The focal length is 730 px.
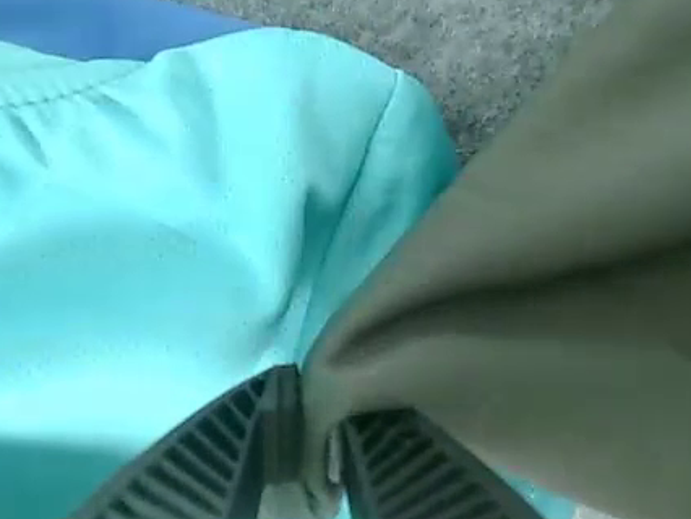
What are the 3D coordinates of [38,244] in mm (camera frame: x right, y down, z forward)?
(-52, -3, 124)

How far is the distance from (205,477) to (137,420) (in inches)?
1.27

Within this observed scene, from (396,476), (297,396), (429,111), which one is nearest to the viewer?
(396,476)

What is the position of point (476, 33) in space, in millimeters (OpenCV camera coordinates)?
(33, -57, 186)

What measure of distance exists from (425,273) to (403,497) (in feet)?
0.154

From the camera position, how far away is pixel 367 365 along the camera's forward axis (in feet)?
0.418

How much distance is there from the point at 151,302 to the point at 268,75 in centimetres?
4.7

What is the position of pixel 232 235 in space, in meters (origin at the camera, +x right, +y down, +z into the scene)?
(-0.021, -0.004, 0.135)

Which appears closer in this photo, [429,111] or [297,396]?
[297,396]

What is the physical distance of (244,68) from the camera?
13.8 cm

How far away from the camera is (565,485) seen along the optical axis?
0.505 ft

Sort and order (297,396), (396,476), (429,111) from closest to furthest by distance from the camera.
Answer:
1. (396,476)
2. (297,396)
3. (429,111)

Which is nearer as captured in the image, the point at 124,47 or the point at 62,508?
the point at 62,508

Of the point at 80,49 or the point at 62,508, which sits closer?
the point at 62,508

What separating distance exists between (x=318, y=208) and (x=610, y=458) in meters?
0.083

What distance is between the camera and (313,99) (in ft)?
0.454

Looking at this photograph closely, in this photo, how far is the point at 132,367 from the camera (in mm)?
123

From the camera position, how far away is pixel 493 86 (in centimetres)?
18.8

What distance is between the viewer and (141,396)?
12.6 centimetres

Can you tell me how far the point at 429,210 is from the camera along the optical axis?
142 mm

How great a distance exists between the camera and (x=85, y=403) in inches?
4.68

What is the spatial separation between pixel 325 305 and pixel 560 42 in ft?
0.308

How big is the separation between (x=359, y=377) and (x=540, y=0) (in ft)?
0.370
